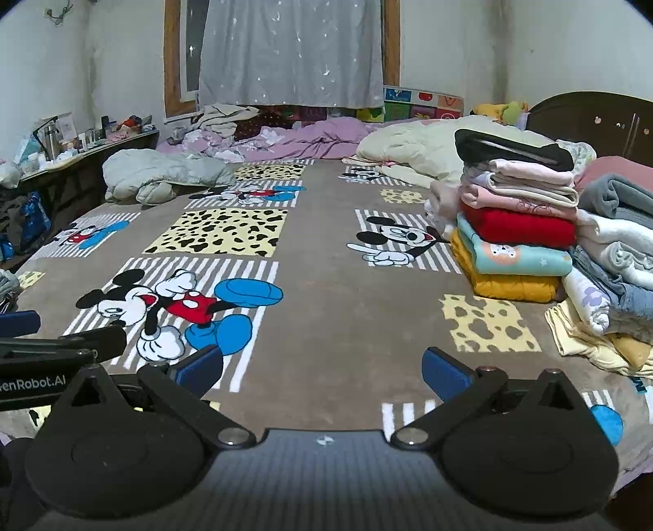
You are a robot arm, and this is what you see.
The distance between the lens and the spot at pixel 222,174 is 41 in.
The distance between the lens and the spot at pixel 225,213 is 31 in.
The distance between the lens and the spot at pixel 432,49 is 56 in.
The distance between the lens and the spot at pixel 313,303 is 18 in.
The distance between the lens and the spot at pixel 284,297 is 18 in.
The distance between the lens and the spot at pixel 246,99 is 62 in.
